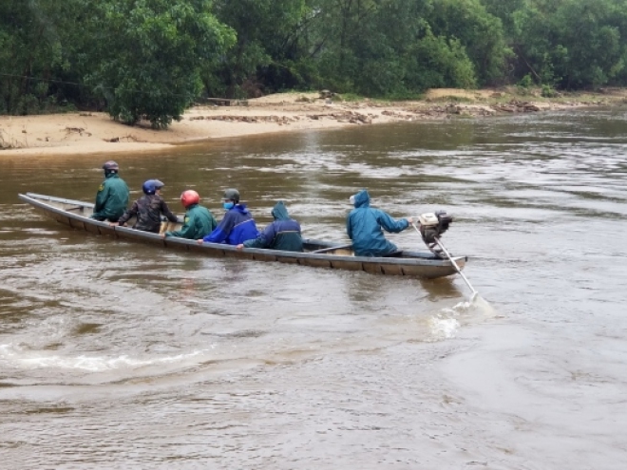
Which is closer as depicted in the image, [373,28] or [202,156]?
[202,156]

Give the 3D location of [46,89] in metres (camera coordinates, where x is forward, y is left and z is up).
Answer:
(28.59, 8.18, 4.45)

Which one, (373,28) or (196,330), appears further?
(373,28)

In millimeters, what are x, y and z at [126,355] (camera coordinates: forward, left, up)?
(8481, 1689, -1092)

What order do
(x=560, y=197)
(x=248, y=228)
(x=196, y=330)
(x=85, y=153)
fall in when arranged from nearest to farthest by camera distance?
(x=196, y=330), (x=248, y=228), (x=560, y=197), (x=85, y=153)

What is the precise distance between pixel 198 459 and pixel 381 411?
160cm

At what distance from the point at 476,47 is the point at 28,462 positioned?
4822 cm

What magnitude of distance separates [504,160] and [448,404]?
59.6 ft

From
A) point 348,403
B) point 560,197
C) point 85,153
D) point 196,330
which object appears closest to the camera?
point 348,403

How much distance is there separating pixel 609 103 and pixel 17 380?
173 feet

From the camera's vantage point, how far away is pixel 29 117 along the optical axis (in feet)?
89.6

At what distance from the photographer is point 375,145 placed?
28.4 metres

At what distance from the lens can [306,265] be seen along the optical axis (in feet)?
39.0

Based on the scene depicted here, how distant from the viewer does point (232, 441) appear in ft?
21.9

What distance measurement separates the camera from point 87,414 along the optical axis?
708cm

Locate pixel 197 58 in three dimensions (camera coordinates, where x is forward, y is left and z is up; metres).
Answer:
(26.86, 3.33, 5.05)

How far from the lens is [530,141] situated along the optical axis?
30727mm

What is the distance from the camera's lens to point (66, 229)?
14.7m

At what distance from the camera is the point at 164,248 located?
43.3 ft

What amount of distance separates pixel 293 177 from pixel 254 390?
1348 cm

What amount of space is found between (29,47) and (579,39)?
39946 millimetres

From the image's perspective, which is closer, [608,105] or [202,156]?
[202,156]

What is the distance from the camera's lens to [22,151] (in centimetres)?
2376
